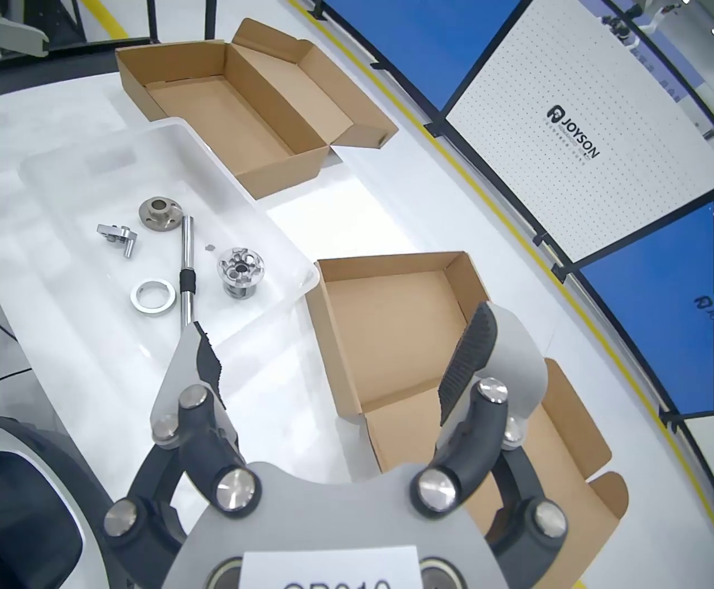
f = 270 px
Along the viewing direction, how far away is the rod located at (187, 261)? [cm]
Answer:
34.9 centimeters
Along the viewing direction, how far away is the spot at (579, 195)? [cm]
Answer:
149.3 centimeters
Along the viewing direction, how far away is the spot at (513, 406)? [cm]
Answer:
7.7 centimeters
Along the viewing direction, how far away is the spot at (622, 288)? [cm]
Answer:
153.7 centimeters
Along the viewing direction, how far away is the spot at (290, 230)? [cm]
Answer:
43.7 centimeters
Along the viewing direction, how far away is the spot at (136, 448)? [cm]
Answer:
25.8 centimeters
